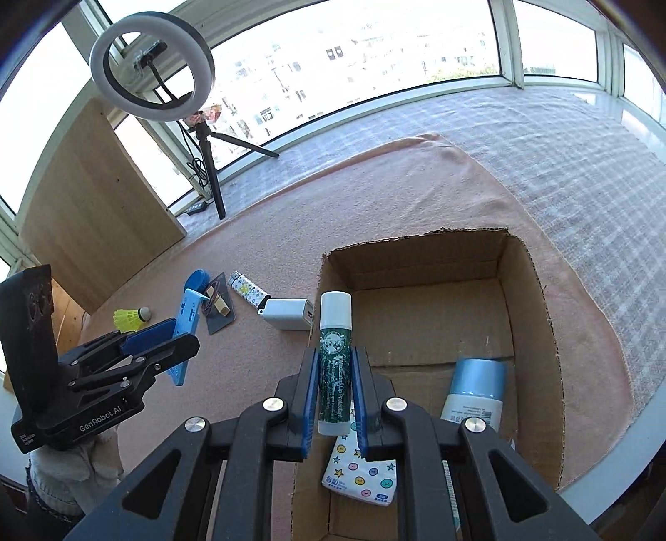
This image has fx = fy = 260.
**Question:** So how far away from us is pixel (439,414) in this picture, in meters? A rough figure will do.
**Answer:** ~0.18m

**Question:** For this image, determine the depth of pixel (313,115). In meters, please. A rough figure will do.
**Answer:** ~0.51m

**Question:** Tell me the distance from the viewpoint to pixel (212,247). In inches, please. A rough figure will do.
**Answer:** ~16in

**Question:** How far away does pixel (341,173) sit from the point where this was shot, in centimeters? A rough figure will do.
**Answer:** ~39cm

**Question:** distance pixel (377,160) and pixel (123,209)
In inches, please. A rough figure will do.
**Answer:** ~21in

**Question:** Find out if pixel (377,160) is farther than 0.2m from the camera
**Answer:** yep

